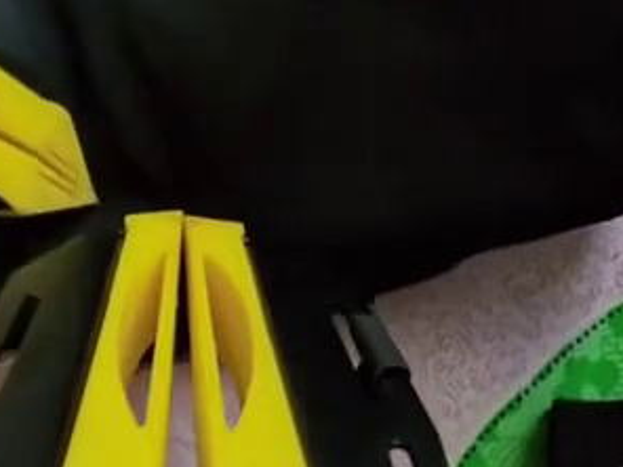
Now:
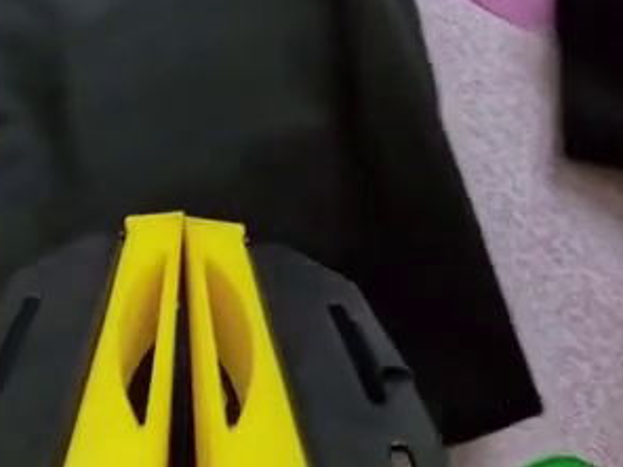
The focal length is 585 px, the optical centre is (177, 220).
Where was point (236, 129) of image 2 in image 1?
out of view
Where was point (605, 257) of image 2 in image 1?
out of view
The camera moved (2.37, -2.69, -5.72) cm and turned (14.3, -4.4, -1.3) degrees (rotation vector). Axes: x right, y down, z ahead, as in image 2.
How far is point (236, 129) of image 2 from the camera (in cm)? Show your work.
In image 1: out of view, so can't triangulate
Estimated depth ≈ 25.0 cm
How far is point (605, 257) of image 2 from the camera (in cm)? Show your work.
In image 1: out of view, so can't triangulate
Estimated depth ≈ 21.9 cm
